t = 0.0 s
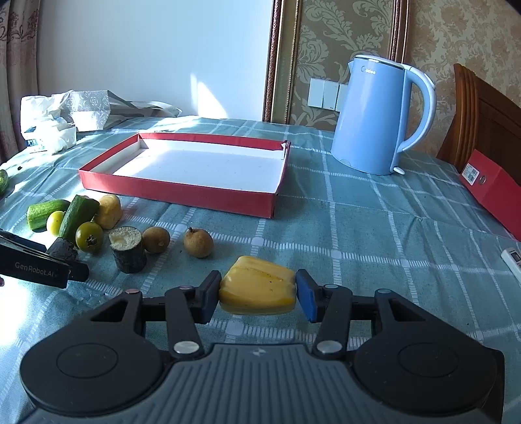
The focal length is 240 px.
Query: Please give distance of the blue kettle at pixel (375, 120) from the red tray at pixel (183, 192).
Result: About 36.4 centimeters
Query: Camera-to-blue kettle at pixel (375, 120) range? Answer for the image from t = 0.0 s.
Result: About 39.8 centimeters
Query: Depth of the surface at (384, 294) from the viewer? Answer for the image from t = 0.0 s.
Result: About 8.3 centimeters
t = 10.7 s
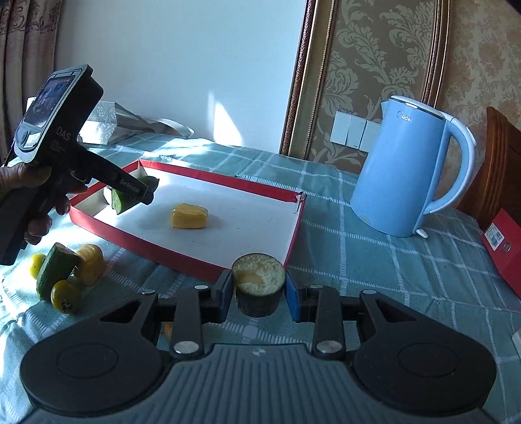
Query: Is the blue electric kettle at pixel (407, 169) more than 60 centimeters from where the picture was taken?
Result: No
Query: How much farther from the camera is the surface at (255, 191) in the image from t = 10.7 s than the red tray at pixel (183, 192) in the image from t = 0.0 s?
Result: 10.1 centimeters
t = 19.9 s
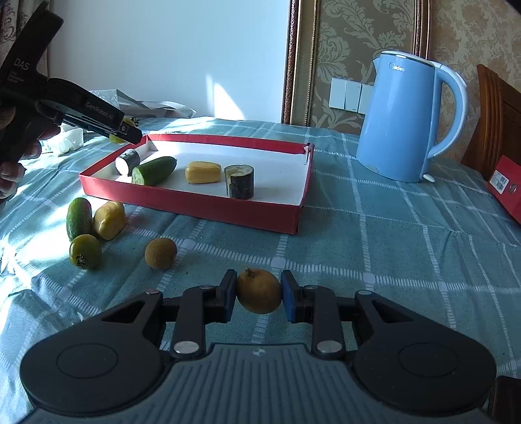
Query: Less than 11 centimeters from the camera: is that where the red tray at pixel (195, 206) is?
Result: No
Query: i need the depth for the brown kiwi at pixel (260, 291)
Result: About 12.6 centimeters
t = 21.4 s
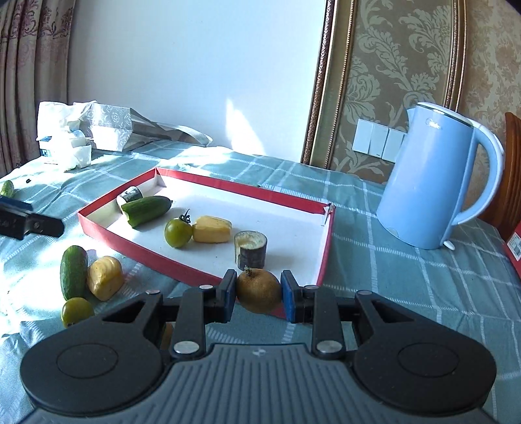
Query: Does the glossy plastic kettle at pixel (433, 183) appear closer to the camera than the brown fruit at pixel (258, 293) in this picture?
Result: No
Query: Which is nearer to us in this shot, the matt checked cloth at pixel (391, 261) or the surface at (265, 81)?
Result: The matt checked cloth at pixel (391, 261)
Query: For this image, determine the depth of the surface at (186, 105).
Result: About 77.5 centimeters
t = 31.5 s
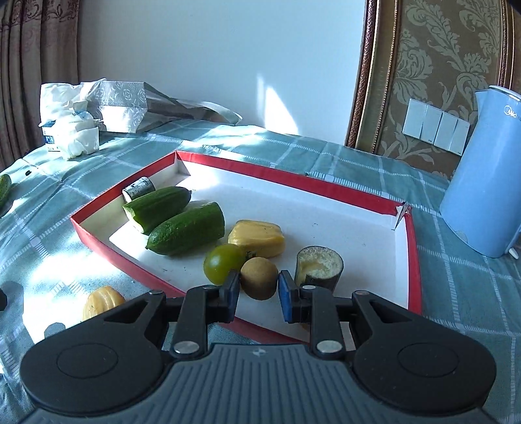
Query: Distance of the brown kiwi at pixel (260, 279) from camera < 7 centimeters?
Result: No
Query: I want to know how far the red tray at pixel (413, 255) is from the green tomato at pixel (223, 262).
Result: About 16.4 centimeters
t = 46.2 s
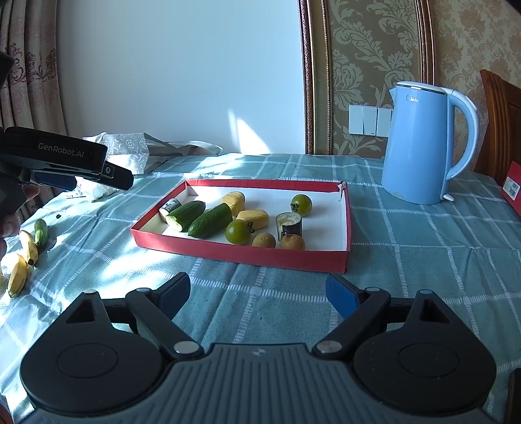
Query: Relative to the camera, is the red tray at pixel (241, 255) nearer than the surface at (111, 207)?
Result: Yes
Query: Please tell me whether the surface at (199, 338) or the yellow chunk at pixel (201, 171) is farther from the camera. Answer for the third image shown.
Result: The yellow chunk at pixel (201, 171)
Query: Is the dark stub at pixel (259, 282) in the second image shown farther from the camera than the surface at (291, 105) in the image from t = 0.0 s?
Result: No
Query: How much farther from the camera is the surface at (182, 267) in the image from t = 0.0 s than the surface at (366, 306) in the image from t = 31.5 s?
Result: 15.3 centimeters
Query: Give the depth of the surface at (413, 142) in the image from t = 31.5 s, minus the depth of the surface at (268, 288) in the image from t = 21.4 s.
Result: 35.1 centimeters
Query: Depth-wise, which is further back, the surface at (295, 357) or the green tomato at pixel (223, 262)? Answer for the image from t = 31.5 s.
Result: The green tomato at pixel (223, 262)
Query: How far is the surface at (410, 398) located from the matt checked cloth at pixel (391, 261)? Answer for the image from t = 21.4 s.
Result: About 32.3 centimeters
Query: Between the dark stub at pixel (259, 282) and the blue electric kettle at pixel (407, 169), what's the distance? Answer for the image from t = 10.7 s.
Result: About 33.8 centimeters
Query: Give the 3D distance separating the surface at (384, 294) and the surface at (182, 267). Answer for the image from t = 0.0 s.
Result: About 19.2 centimeters
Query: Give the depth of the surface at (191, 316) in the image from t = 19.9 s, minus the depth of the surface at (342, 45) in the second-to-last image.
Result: -39.4 centimeters
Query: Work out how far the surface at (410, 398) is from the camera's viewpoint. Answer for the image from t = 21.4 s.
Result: About 3.3 centimeters
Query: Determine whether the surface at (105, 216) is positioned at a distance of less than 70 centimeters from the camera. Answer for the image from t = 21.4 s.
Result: Yes
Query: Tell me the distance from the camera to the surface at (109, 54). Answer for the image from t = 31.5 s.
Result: About 72.0 centimeters
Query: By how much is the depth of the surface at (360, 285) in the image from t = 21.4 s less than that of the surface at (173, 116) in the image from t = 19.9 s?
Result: 43.9 centimeters
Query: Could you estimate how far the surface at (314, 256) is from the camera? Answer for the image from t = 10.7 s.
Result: About 31.6 centimeters
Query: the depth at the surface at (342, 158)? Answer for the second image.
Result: About 65.4 centimeters
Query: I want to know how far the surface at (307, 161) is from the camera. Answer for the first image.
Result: About 45.6 centimeters
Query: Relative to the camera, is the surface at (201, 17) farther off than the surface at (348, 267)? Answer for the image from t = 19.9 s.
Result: Yes
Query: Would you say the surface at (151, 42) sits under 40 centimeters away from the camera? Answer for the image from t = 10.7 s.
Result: No
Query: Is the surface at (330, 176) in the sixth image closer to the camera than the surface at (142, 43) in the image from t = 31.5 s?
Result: Yes
